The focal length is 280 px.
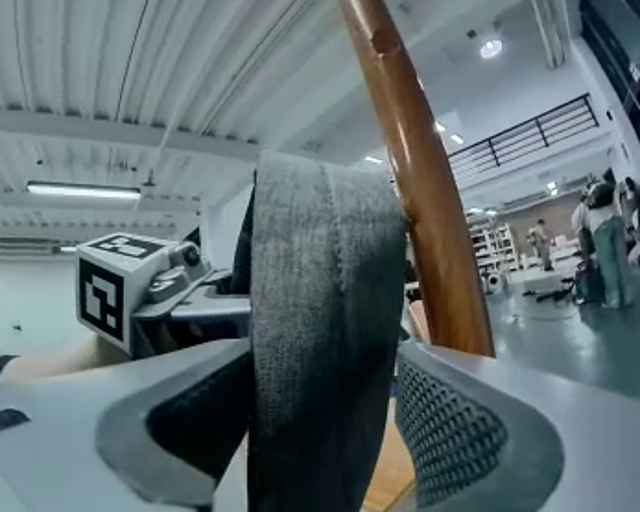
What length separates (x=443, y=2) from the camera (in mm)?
1185

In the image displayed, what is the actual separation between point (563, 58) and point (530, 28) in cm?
126.7

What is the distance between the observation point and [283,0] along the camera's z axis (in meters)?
1.200

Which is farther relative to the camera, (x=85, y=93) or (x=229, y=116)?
(x=229, y=116)

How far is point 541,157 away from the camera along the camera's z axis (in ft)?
15.271

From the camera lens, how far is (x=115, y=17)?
39.32 inches

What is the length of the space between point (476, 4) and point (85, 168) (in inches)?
151.76

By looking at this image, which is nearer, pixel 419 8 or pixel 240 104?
pixel 419 8

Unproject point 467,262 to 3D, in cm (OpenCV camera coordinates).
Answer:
(7.3, 0.5, 12.9)

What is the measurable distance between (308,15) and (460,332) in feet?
6.354

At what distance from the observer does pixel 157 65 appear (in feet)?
4.794

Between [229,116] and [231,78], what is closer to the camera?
[231,78]

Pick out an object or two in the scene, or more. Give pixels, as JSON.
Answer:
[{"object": "broad strap", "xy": [321, 356]}]

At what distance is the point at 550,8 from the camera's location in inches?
104.59

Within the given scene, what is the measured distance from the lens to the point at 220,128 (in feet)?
7.980

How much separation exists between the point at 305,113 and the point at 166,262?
2351 mm

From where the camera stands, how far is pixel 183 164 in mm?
2917

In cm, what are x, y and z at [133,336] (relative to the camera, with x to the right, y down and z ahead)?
(-13.0, 6.0, 17.6)
